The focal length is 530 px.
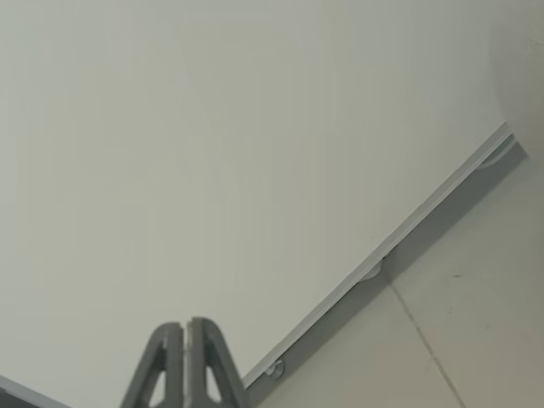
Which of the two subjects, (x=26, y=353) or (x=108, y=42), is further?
(x=26, y=353)

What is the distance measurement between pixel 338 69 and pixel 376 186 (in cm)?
16.3

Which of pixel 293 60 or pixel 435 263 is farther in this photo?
pixel 435 263

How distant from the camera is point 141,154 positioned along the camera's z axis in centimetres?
63.0

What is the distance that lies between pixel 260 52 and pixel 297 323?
393mm

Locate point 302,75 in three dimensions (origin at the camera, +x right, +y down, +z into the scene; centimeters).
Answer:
(3.1, -14.6, 63.4)

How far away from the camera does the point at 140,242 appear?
2.231ft

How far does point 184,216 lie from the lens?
67.7cm

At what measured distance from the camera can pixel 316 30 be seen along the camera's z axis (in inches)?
24.25

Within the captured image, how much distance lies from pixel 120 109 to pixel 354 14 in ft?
0.917

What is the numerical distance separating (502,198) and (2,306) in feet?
2.266

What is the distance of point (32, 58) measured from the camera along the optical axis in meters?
0.554

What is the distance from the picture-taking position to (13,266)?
65.2cm

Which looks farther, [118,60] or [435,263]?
[435,263]

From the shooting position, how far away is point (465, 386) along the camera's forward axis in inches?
24.66

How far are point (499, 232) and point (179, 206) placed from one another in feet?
1.344

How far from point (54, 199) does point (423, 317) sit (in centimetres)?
50.9

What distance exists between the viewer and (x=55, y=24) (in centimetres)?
54.5

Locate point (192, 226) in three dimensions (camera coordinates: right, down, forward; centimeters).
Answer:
(-10.5, 3.0, 68.5)

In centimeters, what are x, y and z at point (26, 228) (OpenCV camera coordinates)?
(-31.4, 3.0, 63.4)

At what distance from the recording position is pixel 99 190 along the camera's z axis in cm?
63.7
